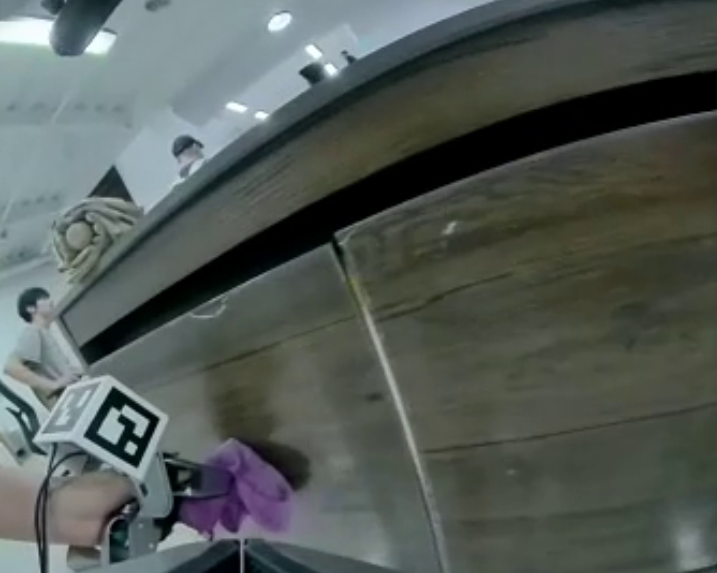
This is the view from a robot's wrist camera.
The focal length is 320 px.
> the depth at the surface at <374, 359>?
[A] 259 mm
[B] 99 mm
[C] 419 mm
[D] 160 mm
[A] 259 mm
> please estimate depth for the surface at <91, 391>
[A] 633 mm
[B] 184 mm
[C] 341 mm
[B] 184 mm
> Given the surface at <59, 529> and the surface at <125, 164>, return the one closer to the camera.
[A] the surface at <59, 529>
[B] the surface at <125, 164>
[A] the surface at <59, 529>
